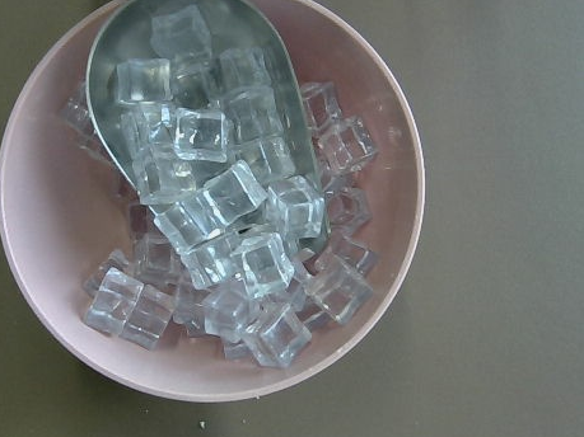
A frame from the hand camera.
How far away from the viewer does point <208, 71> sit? 286 millimeters
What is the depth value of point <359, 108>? 314 millimeters
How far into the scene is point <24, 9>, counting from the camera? 377 millimeters
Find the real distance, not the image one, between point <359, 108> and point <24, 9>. 233 millimeters
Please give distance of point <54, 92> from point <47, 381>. 180 millimeters
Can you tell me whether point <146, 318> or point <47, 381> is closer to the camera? point <146, 318>
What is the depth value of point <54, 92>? 288 millimeters
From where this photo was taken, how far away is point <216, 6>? 272 millimeters
